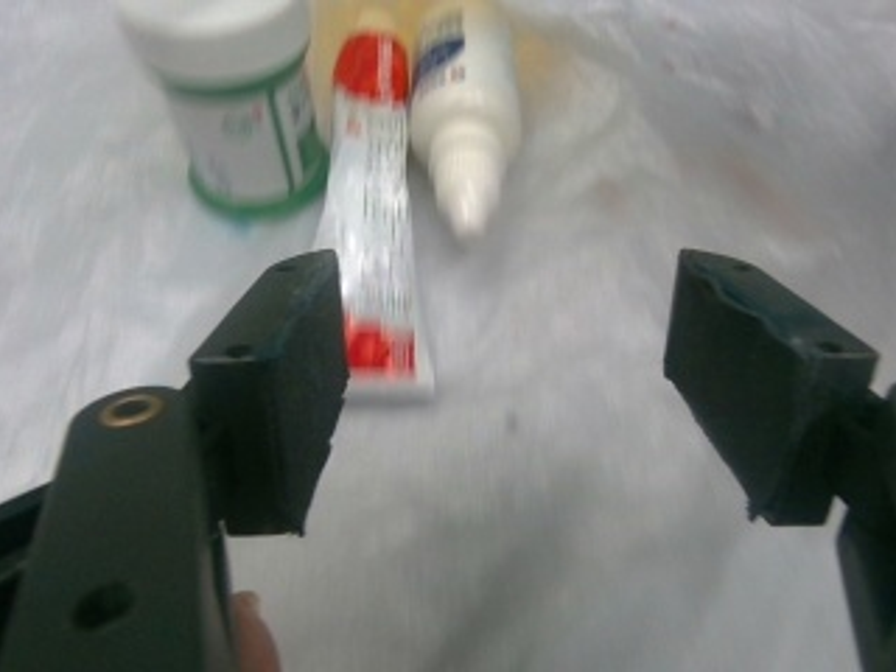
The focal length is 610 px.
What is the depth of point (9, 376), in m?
0.134
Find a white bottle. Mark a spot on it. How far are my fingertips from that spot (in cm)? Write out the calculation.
Where the fingertips would meet: pixel (503, 310), depth: about 10.8 cm
White bottle: pixel (466, 107), depth: about 16.6 cm
Ahead = object depth - fingertip depth = 16.6 - 10.8 = 5.8 cm
Right of the fingertips: about -0.8 cm
Down from the fingertips: about -5.8 cm
Total distance = sqrt(ahead^2 + right^2 + down^2) = sqrt(5.8^2 + (-0.8)^2 + (-5.8)^2) = 8.2 cm
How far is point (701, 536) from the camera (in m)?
0.128
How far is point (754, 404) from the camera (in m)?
0.083
